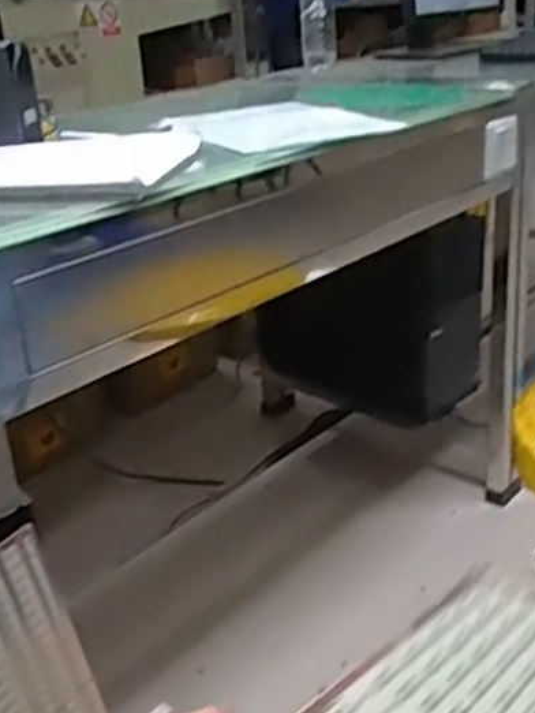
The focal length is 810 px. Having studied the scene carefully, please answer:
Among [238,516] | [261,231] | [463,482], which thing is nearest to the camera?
[261,231]

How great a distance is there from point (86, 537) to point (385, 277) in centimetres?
87.4

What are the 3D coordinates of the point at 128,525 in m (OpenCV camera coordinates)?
(-0.265, 0.321, 1.584)

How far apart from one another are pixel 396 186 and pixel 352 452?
24.93 inches

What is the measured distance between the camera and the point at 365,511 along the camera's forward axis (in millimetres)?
1505

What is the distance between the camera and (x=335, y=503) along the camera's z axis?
4.899ft

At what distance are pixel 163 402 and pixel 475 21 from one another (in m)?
1.14

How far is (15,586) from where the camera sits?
692 mm

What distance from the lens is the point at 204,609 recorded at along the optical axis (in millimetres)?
1327

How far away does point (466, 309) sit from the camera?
152.5 cm

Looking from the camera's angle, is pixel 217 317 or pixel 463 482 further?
pixel 463 482

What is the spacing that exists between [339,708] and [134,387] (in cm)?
154.3

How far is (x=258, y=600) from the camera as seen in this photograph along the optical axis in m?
1.37

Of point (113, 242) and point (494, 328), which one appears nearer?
point (113, 242)

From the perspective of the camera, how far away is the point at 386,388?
6.701ft

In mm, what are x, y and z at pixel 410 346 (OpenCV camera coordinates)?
(356, -27, 2031)

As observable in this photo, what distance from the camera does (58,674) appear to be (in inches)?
28.68

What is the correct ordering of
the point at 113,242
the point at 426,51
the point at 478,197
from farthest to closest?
the point at 426,51 > the point at 478,197 > the point at 113,242

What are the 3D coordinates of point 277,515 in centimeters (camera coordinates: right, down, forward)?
(1.8, 27.5, 143.6)

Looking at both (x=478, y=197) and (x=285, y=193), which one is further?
(x=478, y=197)

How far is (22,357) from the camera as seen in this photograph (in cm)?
68.9

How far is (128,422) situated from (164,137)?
0.94m

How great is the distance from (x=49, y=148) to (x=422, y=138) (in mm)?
470
